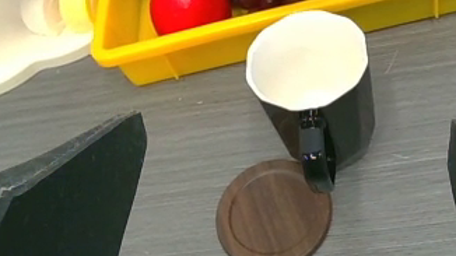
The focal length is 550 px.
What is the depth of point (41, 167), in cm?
10.4
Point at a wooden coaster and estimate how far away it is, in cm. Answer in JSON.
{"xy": [274, 221], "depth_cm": 41.1}
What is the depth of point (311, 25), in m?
0.39
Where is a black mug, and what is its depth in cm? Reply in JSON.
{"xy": [308, 77], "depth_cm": 37.3}
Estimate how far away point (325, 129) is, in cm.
34.7
